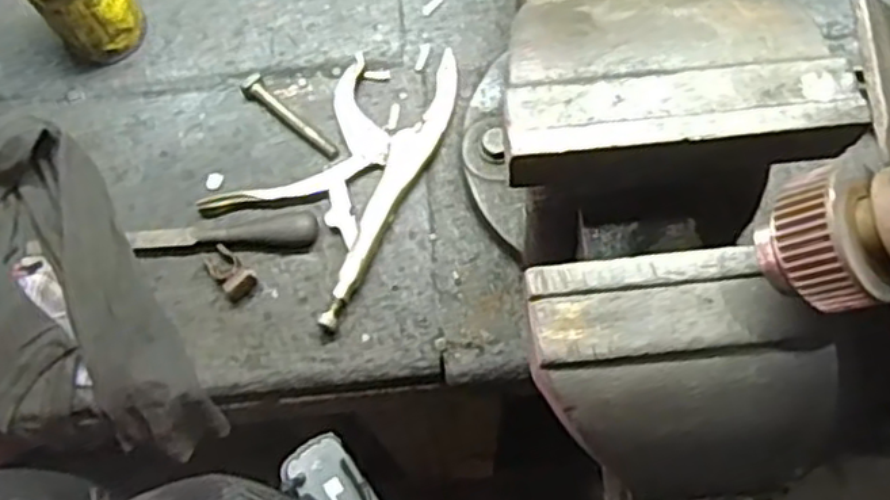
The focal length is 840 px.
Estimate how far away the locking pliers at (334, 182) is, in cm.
74.5
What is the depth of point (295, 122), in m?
0.755
